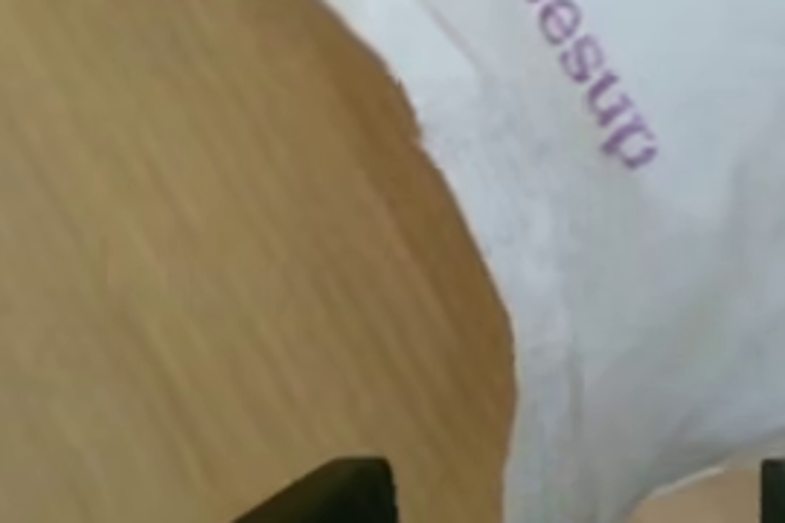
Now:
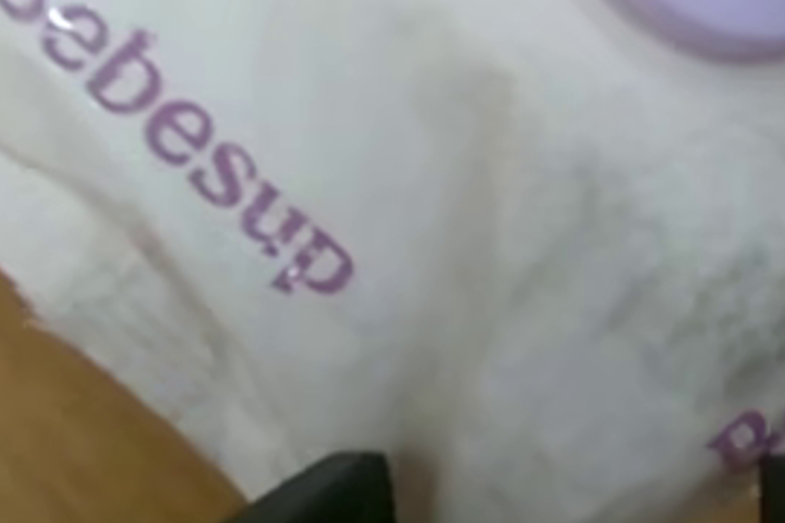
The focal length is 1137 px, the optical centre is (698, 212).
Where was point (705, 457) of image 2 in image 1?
out of view
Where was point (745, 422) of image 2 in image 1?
out of view
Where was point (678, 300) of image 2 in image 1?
out of view
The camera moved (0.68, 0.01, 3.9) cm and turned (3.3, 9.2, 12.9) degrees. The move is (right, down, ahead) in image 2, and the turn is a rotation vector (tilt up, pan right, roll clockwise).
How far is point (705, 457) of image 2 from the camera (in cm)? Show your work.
In image 1: out of view, so can't triangulate
Depth ≈ 10.7 cm
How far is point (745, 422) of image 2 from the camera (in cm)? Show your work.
In image 1: out of view, so can't triangulate
Depth ≈ 11.0 cm
